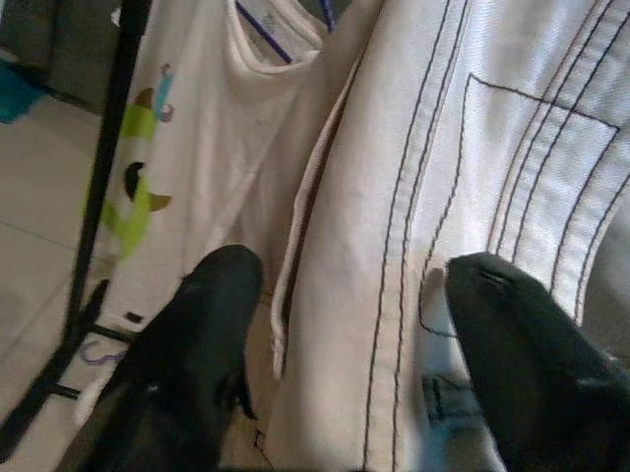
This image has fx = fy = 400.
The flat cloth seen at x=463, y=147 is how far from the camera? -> 11.3 centimetres
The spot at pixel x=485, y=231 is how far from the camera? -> 11.3 centimetres
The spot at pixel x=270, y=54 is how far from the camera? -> 37.0 centimetres
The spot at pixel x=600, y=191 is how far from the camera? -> 11.2 centimetres
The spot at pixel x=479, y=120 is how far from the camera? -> 11.4 centimetres
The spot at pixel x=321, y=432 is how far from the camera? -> 8.9 centimetres
